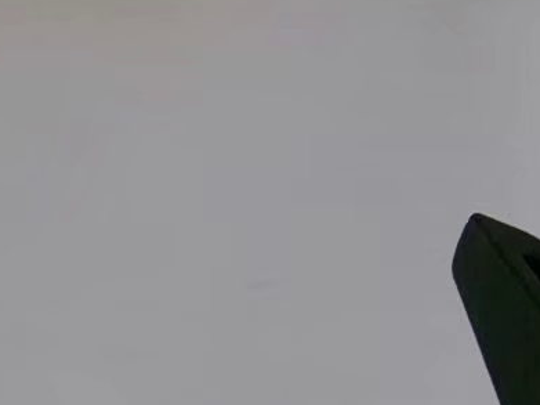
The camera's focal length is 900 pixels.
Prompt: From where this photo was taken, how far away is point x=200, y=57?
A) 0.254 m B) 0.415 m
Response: B)

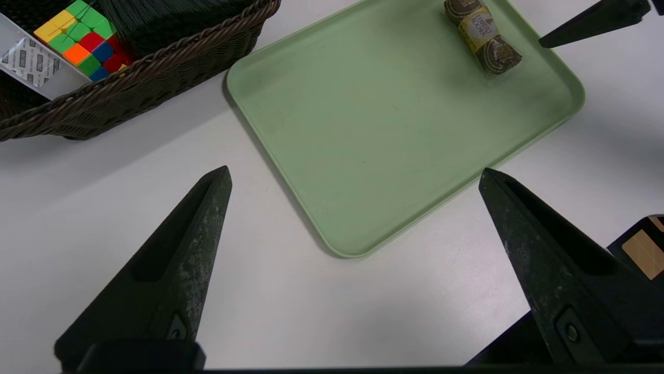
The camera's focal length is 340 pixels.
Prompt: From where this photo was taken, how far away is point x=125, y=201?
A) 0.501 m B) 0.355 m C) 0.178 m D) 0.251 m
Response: B)

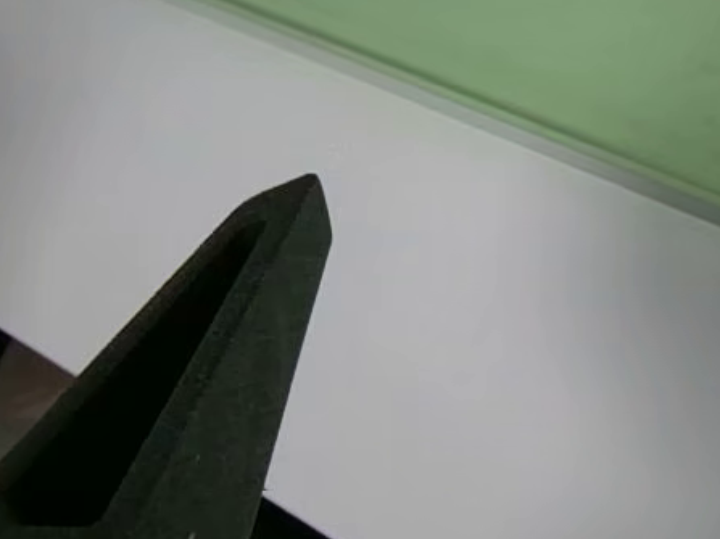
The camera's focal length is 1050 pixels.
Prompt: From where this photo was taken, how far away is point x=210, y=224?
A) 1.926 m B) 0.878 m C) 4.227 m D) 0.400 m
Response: D)

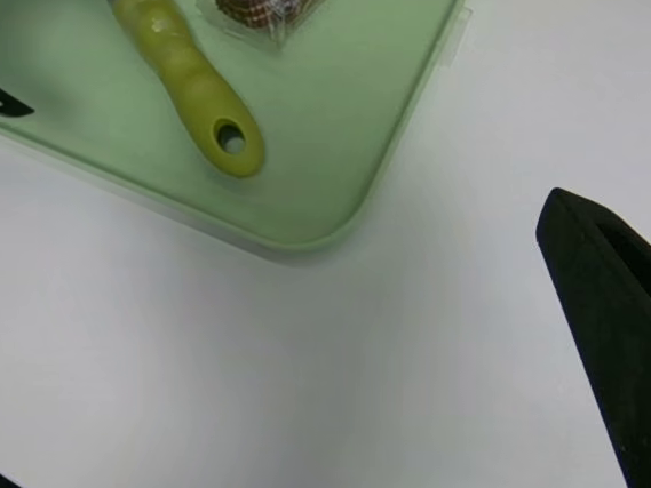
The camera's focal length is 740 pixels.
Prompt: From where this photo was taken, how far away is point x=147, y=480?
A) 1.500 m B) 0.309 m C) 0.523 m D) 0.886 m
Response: B)

